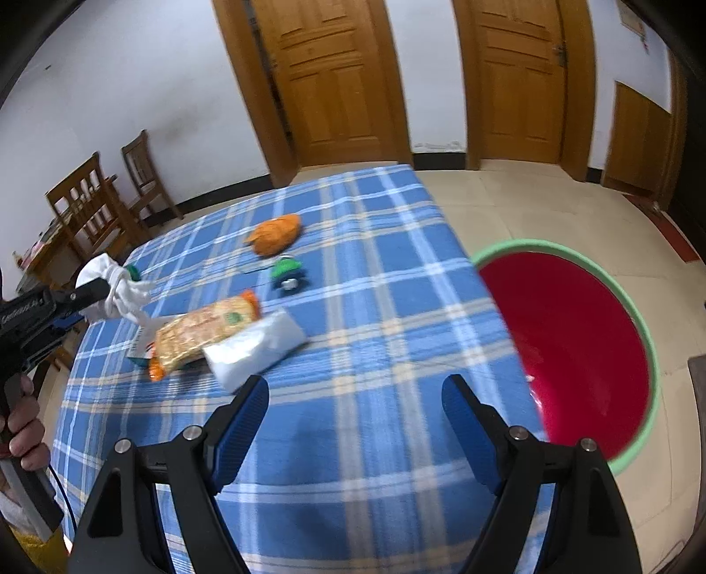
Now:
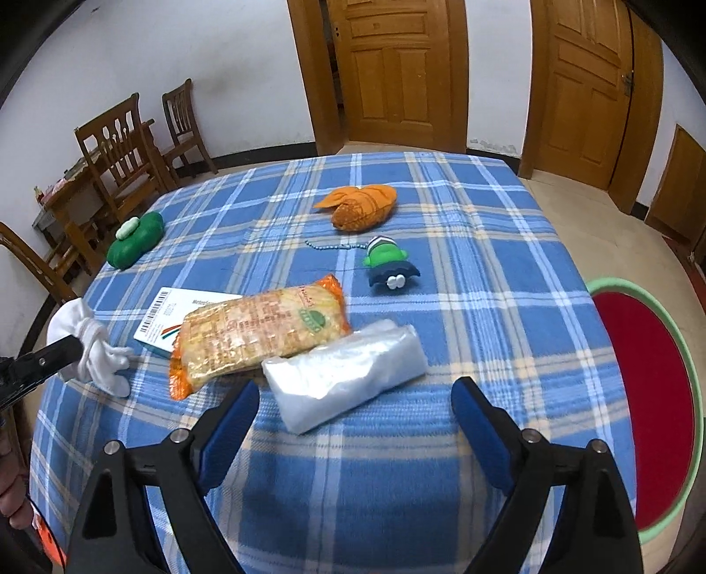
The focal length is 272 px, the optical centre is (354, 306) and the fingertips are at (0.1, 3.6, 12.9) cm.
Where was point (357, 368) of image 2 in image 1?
[254, 340]
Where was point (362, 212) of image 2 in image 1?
[272, 239]
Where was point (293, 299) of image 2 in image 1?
[221, 307]
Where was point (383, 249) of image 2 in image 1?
[282, 263]
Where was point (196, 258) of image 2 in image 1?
[166, 295]
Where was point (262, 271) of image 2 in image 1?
[210, 296]
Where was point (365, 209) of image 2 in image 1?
[273, 237]
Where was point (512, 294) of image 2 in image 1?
[385, 274]
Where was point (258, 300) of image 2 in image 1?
[200, 312]
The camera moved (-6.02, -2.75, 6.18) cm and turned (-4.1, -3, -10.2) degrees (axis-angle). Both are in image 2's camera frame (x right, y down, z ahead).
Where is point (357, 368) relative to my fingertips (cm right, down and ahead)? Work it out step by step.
Match in image 1: (254, 340)
Lens distortion: too large to triangulate
Estimated depth ≈ 10.9 cm
Right of the camera = (x - centre x) * depth / focal length = (357 - 354) * 10.9 / 272 = 0.1 cm
Down from the camera = (y - centre y) * depth / focal length = (368 - 306) * 10.9 / 272 = 2.5 cm
From the fingertips = (right, down, depth) - fingertips = (0.1, 2.5, 10.9) - (0.1, 3.6, 12.9) = (0.0, -1.1, -2.0) cm
Between the fingers? maybe
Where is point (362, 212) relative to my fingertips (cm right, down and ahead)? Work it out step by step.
Match in image 1: (272, 239)
Lens distortion: too large to triangulate
Estimated depth ≈ 19.8 cm
Right of the camera ≈ 0.7 cm
Down from the camera ≈ -7.2 cm
From the fingertips = (right, down, depth) - fingertips = (0.7, -7.2, 19.8) - (0.1, 3.6, 12.9) = (0.6, -10.8, 6.9) cm
Between the fingers? no
